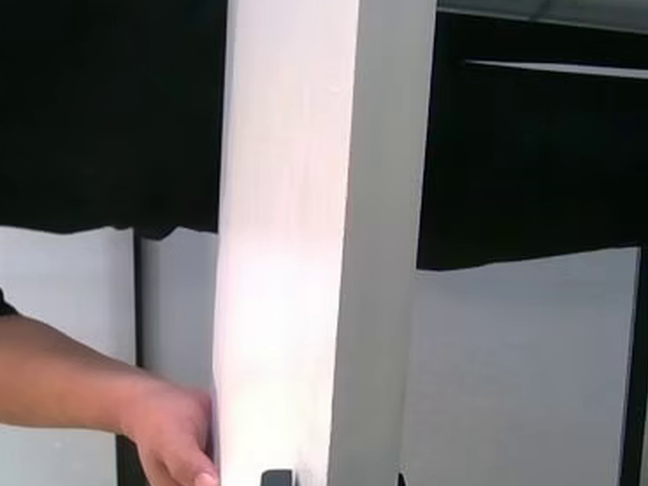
the spot at (612, 462) or the spot at (622, 176) in front	the spot at (622, 176)
nearer item, the spot at (443, 350) vs the spot at (473, 130)	the spot at (473, 130)
the spot at (466, 418) camera distance	1.3 m
front-most of the spot at (129, 286), the spot at (58, 109)	the spot at (58, 109)
the spot at (58, 109) to the spot at (443, 350) straight line	1.0 m
